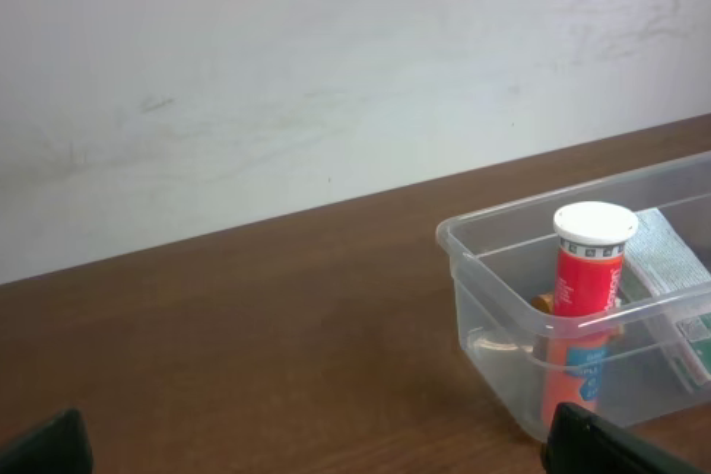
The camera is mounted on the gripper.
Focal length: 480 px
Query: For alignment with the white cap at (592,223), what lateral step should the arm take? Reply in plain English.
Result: Measured left/right from the fingertips, the white cap at (592,223) sits 4.8 in to the right.
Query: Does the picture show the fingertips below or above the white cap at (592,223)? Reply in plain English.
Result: In the picture, the fingertips are below the white cap at (592,223).
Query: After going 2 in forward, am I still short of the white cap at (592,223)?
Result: Yes
